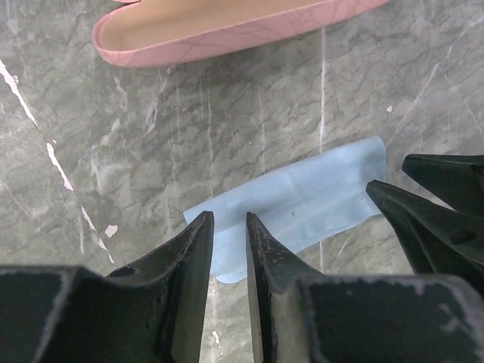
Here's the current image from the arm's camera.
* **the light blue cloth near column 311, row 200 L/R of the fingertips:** right
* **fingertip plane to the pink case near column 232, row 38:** 0.05 m
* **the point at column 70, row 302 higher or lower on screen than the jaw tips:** lower
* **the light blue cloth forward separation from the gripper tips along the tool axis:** 0.04 m
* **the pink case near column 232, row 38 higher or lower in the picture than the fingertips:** higher
